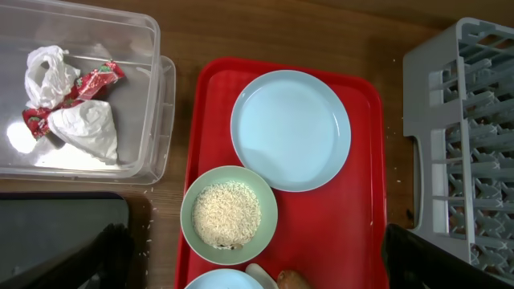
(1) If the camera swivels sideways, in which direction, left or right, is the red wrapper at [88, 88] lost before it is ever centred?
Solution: right
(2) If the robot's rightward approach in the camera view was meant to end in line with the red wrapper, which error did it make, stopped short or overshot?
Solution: overshot
